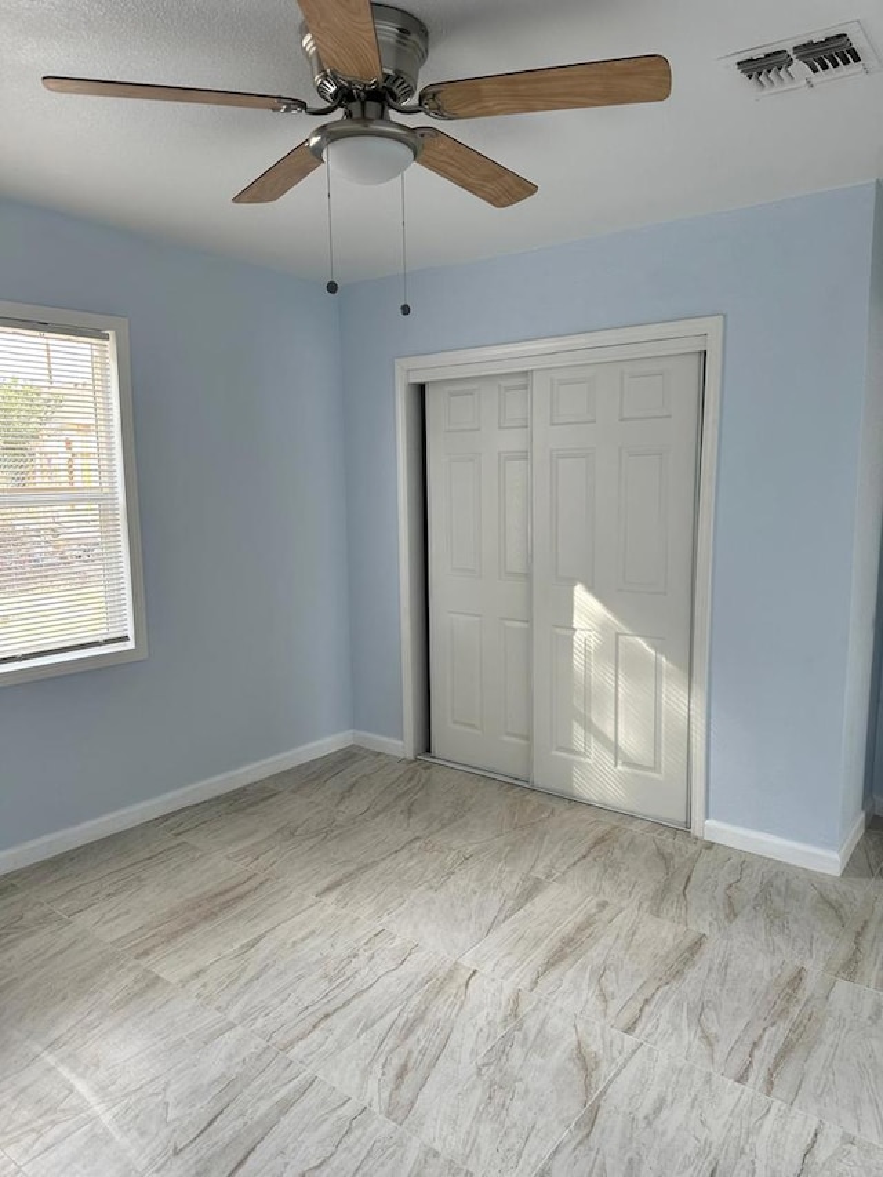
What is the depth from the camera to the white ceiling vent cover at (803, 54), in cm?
191.1
